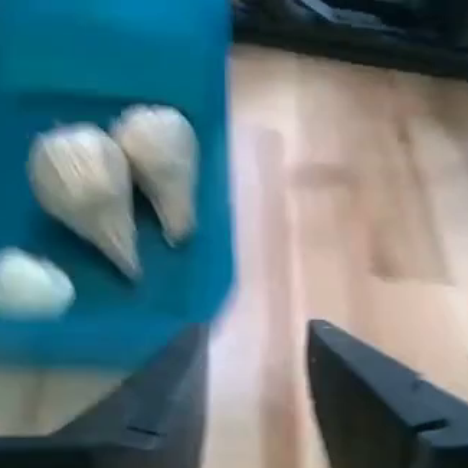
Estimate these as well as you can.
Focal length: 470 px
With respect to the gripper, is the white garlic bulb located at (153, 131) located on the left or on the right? left
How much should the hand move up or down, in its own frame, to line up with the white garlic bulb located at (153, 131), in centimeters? up: 3.5 centimeters
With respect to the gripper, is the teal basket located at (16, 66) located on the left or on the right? left
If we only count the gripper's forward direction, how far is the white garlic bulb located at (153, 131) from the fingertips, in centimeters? about 13.0 centimeters
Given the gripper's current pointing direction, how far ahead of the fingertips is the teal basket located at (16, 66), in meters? about 0.175 meters
